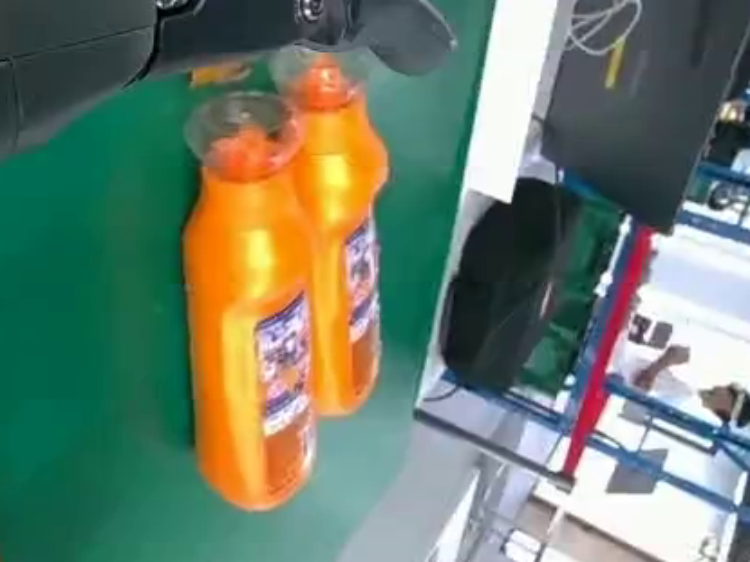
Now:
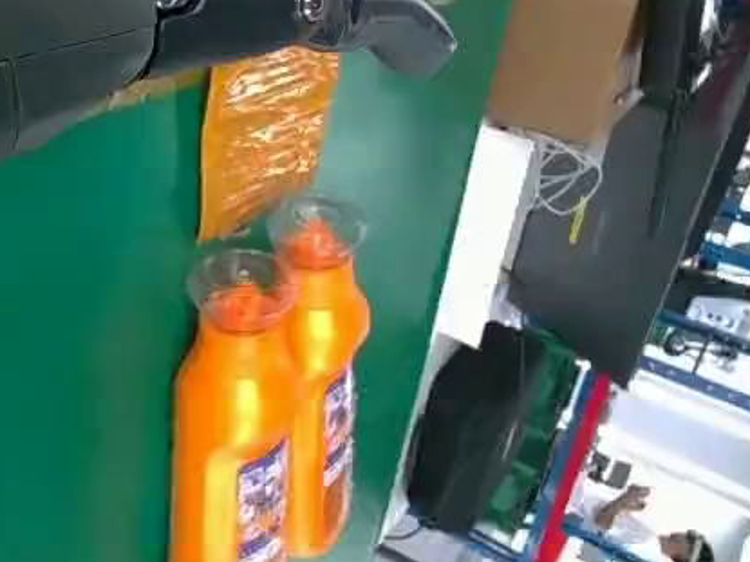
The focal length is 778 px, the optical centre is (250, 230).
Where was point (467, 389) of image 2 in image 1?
[499, 247]
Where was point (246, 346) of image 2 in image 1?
[253, 193]
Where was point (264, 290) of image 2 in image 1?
[268, 131]
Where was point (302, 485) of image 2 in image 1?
[327, 341]
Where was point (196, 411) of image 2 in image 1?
[206, 267]
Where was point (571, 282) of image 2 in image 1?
[609, 128]
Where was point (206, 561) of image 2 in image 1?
[230, 418]
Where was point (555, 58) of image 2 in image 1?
out of view
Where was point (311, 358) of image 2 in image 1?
[326, 207]
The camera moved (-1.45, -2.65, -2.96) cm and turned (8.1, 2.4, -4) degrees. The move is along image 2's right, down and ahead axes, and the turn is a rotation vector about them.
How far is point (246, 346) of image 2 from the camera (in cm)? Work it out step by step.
Same point in image 1: (253, 193)
Lens distortion: small
Corrected for the turn = (253, 193) rotated by (-8.1, -2.4, 4) degrees = (219, 302)
Disparity in y = 302 - 346 = -44 px
Pixels from centre = 302 - 230 = 72 px
Depth = (focal length × move down - pixels from centre × move ahead) / disparity = (778 × (-2.65) - 72 × (-2.96)) / (-44) = (-2061.7 - (-213.12)) / (-44) = -1848.58 / (-44) = 42.0 cm
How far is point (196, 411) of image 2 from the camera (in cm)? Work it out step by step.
Same point in image 1: (206, 267)
Lens distortion: small
Corrected for the turn = (206, 267) rotated by (-8.1, -2.4, 4) degrees = (166, 375)
Disparity in y = 375 - 411 = -36 px
Pixels from centre = 375 - 230 = 145 px
Depth = (focal length × move down - pixels from centre × move ahead) / disparity = (778 × (-2.65) - 145 × (-2.96)) / (-36) = (-2061.7 - (-429.2)) / (-36) = -1632.5 / (-36) = 45.3 cm
